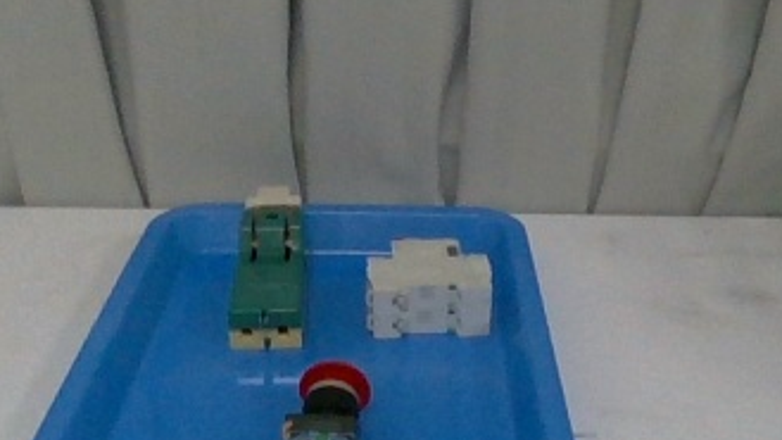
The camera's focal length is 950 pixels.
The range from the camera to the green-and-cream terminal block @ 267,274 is 60.6 centimetres.
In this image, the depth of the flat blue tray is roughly 51.4 centimetres.
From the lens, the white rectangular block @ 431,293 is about 58.1 centimetres away.
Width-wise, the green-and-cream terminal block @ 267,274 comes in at 4.4 centimetres.
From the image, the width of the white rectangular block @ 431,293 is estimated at 7.7 centimetres.
